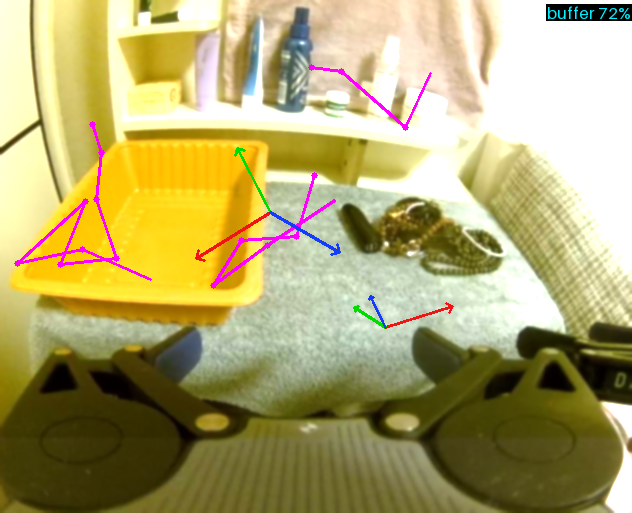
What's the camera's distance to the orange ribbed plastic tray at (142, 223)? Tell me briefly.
Approximately 0.349 meters.
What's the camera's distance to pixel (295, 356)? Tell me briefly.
Maybe 0.252 meters.
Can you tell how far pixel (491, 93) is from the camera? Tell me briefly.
It's about 0.477 meters away.
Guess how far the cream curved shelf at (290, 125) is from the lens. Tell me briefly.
Estimated at 0.393 meters.
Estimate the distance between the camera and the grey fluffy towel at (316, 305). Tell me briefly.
Depth: 0.293 meters.
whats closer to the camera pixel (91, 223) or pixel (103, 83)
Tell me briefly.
Pixel (91, 223) is closer.
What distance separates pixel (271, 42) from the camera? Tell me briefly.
0.373 meters or so.
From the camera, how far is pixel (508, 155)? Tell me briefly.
The depth is 0.488 meters.
